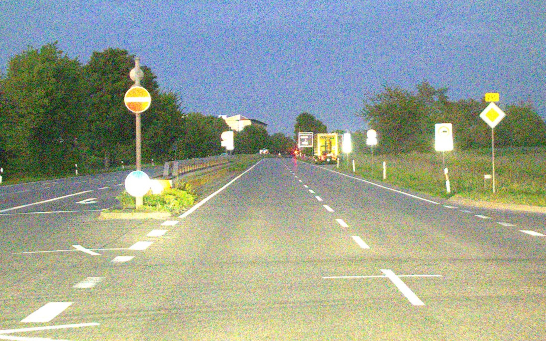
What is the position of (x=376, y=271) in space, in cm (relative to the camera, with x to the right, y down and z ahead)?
(133, 129, 1709)

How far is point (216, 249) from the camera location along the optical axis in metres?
20.3

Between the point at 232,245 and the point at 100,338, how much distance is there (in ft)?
34.2

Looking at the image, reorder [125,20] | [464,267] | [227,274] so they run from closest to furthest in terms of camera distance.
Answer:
1. [227,274]
2. [464,267]
3. [125,20]

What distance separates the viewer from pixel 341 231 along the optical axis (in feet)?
81.7

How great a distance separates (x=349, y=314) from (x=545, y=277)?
4794mm

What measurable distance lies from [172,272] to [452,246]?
6.44m

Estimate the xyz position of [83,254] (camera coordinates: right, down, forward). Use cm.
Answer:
(-276, 122, 1920)

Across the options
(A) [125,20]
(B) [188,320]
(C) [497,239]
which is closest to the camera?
(B) [188,320]

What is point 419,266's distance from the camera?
17.7 meters

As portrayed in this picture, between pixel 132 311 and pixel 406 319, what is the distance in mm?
2623

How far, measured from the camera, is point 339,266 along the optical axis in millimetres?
17695

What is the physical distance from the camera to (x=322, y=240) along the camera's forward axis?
22.8m

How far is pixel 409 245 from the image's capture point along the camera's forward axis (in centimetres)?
2174

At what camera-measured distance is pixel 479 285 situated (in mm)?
15516

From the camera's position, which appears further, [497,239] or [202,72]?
[202,72]

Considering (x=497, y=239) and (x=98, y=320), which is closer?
(x=98, y=320)

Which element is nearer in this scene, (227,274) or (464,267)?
(227,274)

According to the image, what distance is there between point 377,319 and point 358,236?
11714 mm

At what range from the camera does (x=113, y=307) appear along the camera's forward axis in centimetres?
1303

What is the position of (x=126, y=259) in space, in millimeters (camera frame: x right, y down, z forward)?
(-2074, 1247, 18725)

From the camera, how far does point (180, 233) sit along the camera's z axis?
23.9m

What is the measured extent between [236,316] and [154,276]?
3.85 m
